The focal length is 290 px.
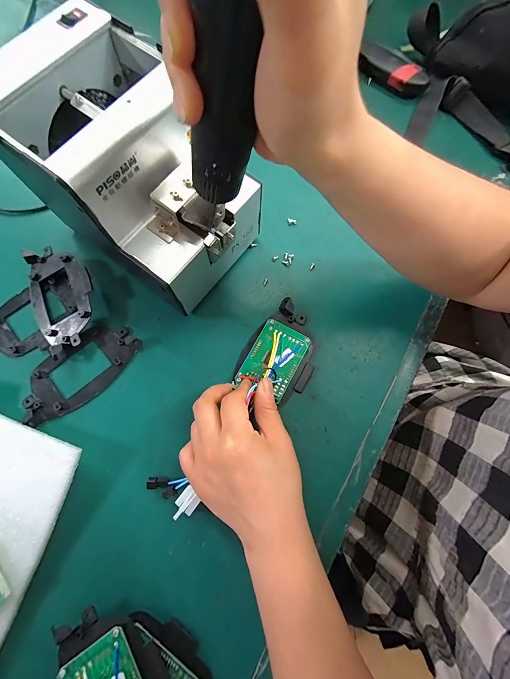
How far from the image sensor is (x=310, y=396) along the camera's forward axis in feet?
0.936

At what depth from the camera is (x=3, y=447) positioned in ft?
0.830

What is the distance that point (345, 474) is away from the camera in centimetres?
27.0

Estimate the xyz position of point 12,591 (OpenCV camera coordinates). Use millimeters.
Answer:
(-193, 201, 229)

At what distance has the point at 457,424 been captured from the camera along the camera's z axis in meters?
0.289

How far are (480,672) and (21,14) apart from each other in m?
0.880

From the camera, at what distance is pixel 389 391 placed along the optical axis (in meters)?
0.288

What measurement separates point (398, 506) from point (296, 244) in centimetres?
32.3

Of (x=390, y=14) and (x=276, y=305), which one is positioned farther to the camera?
(x=390, y=14)

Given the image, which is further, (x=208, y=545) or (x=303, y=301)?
(x=303, y=301)

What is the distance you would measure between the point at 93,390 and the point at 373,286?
312 millimetres

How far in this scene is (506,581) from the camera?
19.2 cm

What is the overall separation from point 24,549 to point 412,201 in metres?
0.389

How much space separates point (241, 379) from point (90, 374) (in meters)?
0.151

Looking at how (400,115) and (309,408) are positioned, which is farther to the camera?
(400,115)

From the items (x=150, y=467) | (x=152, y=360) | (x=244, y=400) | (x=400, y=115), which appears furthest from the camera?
(x=400, y=115)

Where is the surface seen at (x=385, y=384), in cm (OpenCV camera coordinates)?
(13.2, 4.5, 29.0)

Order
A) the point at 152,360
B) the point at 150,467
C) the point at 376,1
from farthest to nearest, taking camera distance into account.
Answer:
the point at 376,1
the point at 152,360
the point at 150,467

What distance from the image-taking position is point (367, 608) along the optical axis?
32.1 cm

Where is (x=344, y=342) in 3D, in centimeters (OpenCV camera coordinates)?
(9.4, 0.3, 30.1)

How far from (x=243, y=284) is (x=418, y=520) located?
311 millimetres

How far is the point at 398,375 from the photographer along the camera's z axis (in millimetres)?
291

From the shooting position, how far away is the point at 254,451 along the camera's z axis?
210mm
